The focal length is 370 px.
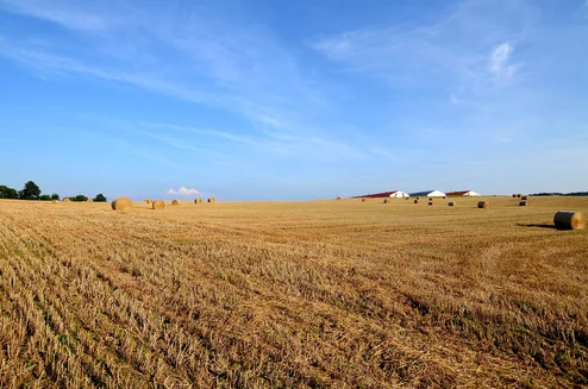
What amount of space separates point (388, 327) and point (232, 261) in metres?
5.38

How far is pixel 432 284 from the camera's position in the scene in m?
8.33

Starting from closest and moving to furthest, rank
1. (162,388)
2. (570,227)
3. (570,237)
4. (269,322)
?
(162,388), (269,322), (570,237), (570,227)

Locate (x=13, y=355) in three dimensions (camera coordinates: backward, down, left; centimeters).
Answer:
(-428, 188, 329)

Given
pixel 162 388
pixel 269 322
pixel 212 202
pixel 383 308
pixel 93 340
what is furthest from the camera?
pixel 212 202

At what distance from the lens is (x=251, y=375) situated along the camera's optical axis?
4.17 metres

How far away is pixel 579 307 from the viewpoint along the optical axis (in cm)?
692

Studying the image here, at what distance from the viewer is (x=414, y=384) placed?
4.27m

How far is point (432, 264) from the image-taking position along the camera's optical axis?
35.0 feet

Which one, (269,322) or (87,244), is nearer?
(269,322)

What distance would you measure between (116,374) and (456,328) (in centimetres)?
487

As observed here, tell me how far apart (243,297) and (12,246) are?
8603 mm

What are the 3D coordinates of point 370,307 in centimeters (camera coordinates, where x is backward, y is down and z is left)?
(-685, 201, -135)

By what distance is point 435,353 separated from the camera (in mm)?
5132

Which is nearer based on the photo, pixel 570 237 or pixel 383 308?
pixel 383 308

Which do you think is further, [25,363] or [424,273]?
[424,273]

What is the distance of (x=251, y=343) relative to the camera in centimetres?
503

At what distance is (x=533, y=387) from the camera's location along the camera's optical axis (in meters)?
4.42

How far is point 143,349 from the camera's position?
4686 millimetres

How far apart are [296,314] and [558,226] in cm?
2238

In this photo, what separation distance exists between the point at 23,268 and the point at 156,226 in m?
10.2

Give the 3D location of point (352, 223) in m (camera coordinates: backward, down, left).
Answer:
(-24.73, 1.84, -3.78)

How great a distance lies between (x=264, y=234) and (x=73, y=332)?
11.9 m
